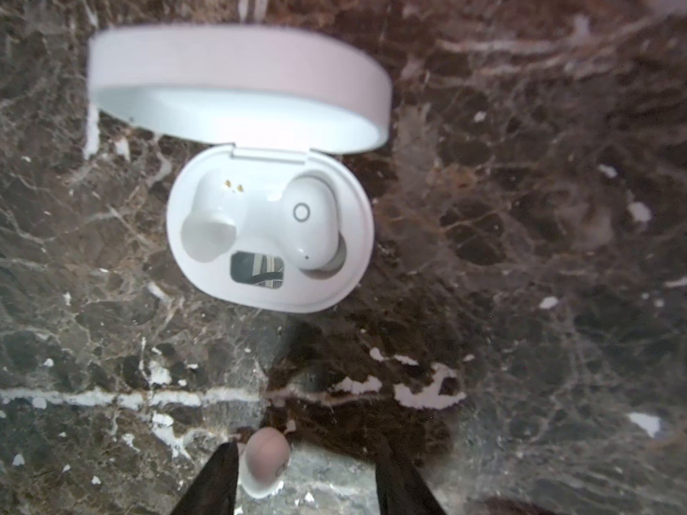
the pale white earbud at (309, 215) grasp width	0.014 m
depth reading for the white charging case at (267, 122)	0.077 m
